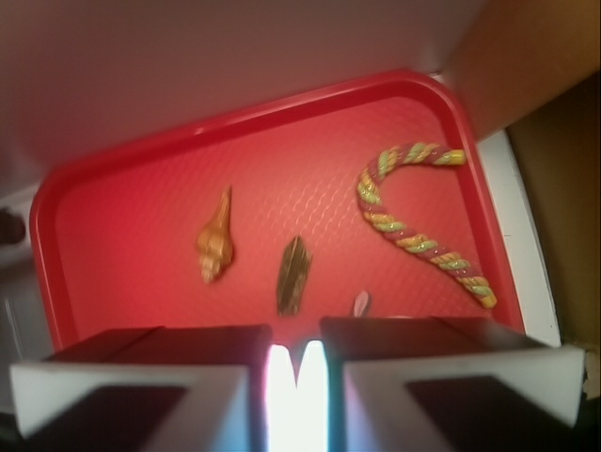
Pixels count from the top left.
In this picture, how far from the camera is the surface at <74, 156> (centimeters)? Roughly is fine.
27 cm
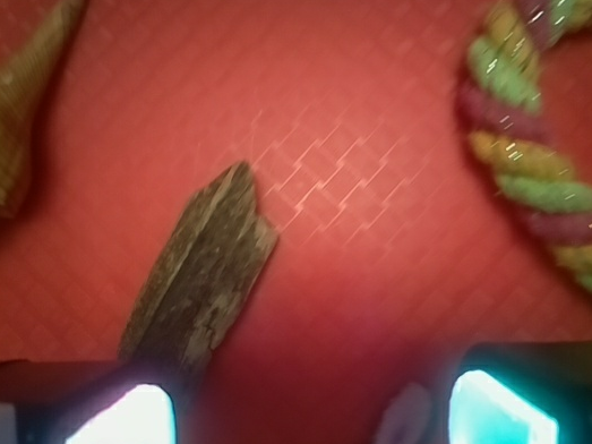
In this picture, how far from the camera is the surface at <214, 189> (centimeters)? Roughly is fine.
9 cm
